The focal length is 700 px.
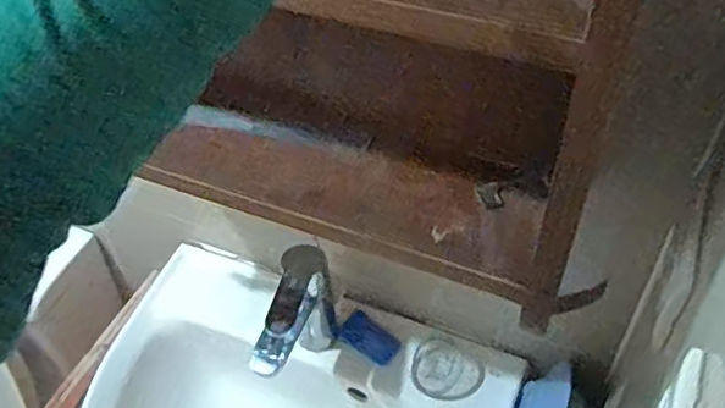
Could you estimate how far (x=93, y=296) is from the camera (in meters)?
1.01

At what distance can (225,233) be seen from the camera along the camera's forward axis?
1057 millimetres

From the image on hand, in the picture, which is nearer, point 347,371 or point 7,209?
point 7,209

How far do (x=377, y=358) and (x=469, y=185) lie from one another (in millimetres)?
298

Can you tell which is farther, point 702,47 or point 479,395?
point 479,395

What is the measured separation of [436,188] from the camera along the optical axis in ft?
1.92

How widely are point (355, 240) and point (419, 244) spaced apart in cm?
4.9

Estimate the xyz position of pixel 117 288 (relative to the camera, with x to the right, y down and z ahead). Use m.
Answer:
(-0.358, 0.124, 1.025)

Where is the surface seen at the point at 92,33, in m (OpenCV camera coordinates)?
(-0.106, -0.067, 0.275)

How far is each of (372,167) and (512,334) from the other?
0.31m

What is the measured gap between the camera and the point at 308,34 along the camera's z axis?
2.086ft

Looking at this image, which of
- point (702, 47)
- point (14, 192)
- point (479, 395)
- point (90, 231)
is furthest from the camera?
point (90, 231)

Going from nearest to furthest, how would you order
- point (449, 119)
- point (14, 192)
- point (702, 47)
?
point (14, 192) → point (702, 47) → point (449, 119)

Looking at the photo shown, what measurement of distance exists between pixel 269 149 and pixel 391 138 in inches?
4.27

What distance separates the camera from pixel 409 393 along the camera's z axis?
785 mm

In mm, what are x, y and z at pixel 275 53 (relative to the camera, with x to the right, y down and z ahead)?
(-80, -138, 640)

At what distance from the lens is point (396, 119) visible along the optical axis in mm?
625

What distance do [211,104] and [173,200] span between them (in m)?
0.43

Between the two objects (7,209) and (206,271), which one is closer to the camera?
(7,209)

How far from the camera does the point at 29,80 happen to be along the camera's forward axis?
0.28m

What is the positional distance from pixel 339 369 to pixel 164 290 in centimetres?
24.8

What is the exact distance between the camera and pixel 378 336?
0.82 meters

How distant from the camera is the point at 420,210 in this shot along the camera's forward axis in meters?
0.57
